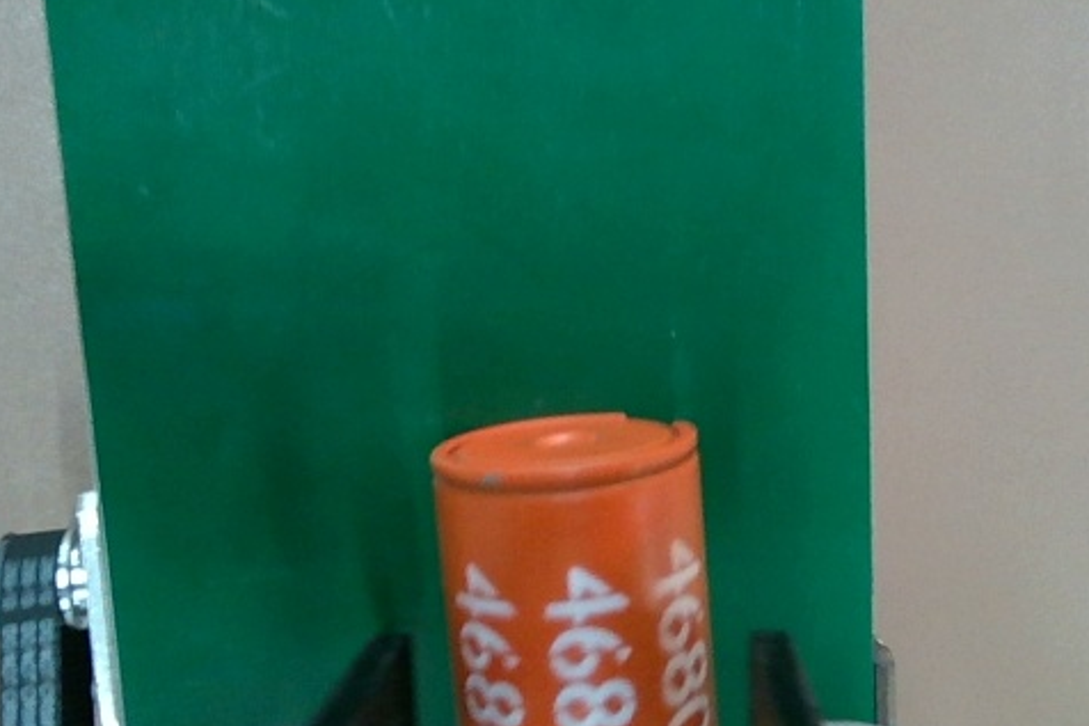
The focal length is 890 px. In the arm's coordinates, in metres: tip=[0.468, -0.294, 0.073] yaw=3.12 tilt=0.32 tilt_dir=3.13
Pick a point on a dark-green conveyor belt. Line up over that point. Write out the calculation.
Dark-green conveyor belt: pixel (449, 127)
Going straight down, the gripper lands at: (582, 675)
Gap right in the picture ≈ -0.020 m
Gap up in the picture ≈ 0.101 m
Picture right, in the arm's axes = (cos(yaw), sin(yaw)) = (cos(3.12), sin(3.12)) = (-1.000, 0.022)
Picture up, in the arm's axes = (-sin(yaw), cos(yaw)) = (-0.022, -1.000)
Move = gap right × picture right + gap up × picture up = -0.020 × (-1.000, 0.022) + 0.101 × (-0.022, -1.000) = (0.018, -0.101) m
Goal = tip + move = (0.468, -0.294) + (0.018, -0.101) = (0.486, -0.395) m
Distance to move = √(0.018² + (-0.101)²) = 0.103 m
Already lined up (within 0.02 m)? 0.103 ≥ 0.02, so no
